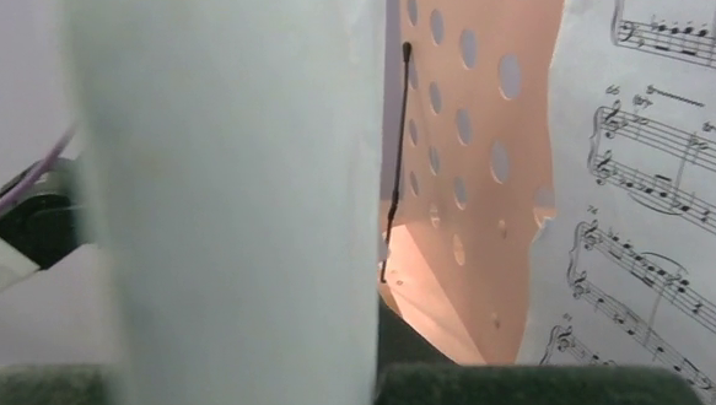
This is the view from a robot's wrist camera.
Quick one: depth of the spot at (12, 341), in centimetres?

80.8

Tell me the distance from the camera to the spot at (607, 41). In centimetres, please.

15.3

Would the spot at (646, 401) be more than 7 centimeters from the camera in this shot? Write 1 for yes and 0 for no.

0

Need to know the nearer one: the spot at (513, 264) or the spot at (445, 179).

spot at (513, 264)

depth of the spot at (440, 93)
In centimetres, please.

31.5

what depth is the spot at (615, 73) at
In centimetres, please.

15.3

